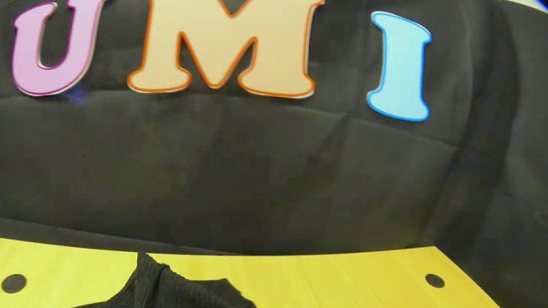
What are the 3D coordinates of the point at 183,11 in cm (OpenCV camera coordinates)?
(-14.7, -31.0, 40.1)

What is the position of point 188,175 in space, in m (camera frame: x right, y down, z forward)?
(-0.160, 0.043, 0.475)

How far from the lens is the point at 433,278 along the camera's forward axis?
1.500 ft

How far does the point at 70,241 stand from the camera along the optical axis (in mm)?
424

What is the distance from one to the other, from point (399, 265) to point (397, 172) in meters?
0.233

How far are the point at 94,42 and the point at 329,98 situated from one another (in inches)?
18.36

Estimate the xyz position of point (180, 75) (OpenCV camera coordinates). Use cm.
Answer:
(-15.8, -16.7, 43.6)

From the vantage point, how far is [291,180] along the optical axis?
0.498m

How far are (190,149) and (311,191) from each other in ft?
0.804

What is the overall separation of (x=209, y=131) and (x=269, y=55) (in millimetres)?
192

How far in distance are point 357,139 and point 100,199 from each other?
52.6cm

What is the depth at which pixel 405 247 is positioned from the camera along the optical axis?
1.835 ft

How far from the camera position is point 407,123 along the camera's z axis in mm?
508

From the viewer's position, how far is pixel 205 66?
438 millimetres

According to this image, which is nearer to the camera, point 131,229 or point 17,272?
point 17,272

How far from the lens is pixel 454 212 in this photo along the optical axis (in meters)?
0.500

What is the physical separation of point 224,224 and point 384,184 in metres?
0.344

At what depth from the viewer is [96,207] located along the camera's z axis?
44.4 cm

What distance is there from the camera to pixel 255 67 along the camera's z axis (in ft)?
1.474
